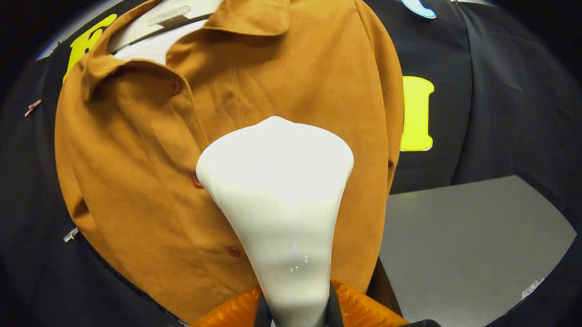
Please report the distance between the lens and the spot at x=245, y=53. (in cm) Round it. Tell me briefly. 15 centimeters from the camera.
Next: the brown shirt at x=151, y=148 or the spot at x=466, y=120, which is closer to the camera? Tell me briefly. the brown shirt at x=151, y=148
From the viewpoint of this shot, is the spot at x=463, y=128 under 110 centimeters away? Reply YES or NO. YES
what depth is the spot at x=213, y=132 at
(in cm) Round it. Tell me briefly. Roughly 16 centimeters from the viewpoint.
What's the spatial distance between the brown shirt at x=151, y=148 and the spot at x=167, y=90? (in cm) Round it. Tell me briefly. About 6 centimeters apart.
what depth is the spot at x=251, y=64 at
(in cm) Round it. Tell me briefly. About 15 centimeters.
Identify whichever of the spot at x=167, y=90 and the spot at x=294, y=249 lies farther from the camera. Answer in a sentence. The spot at x=167, y=90 is deeper.
